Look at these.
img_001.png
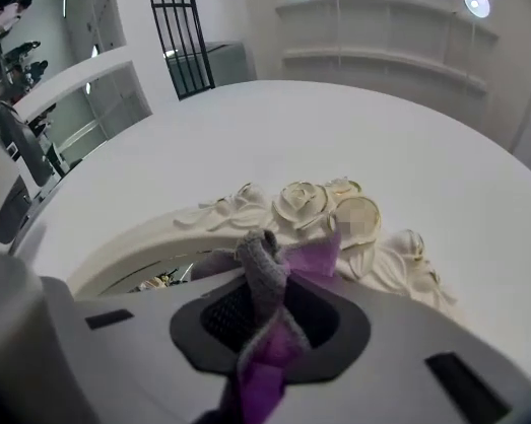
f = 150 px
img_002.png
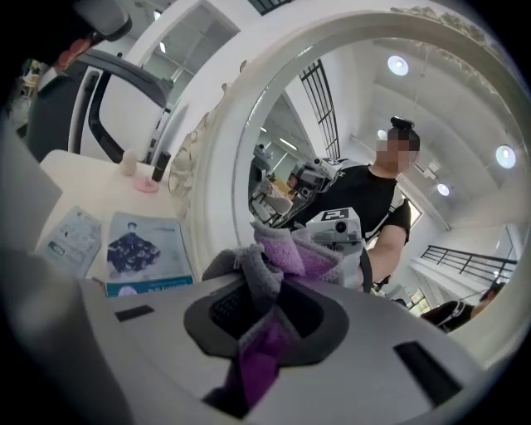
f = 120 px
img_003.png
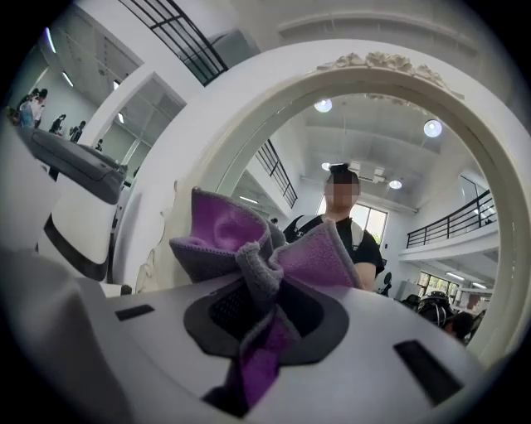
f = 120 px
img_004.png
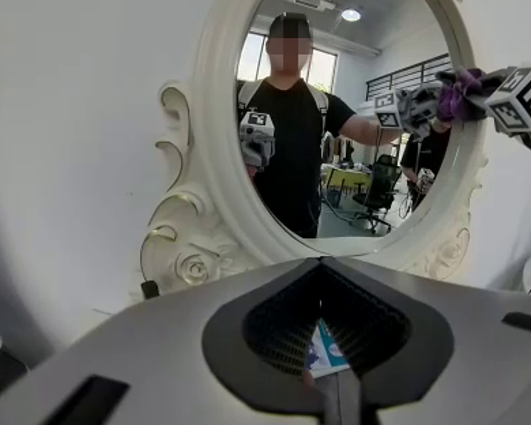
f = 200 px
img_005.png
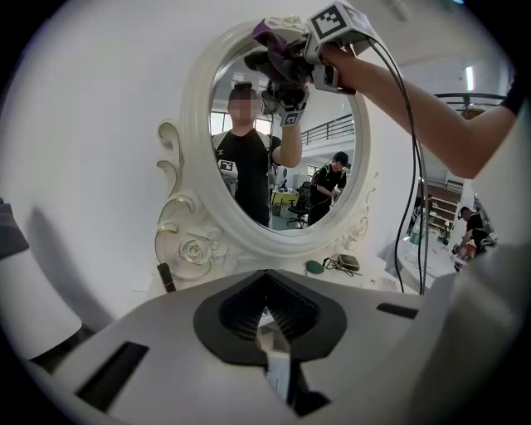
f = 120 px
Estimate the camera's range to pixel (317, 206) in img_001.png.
13.2 centimetres

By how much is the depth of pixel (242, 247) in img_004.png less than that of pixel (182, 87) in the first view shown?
150.5 centimetres

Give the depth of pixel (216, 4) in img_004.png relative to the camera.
16.9 centimetres

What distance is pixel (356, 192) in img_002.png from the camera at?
44.3 centimetres

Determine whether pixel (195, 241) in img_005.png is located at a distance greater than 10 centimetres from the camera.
yes

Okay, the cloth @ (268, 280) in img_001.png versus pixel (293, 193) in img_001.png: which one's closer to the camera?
the cloth @ (268, 280) in img_001.png

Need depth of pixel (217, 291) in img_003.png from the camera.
6.3 centimetres

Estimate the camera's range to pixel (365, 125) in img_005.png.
29.8 centimetres

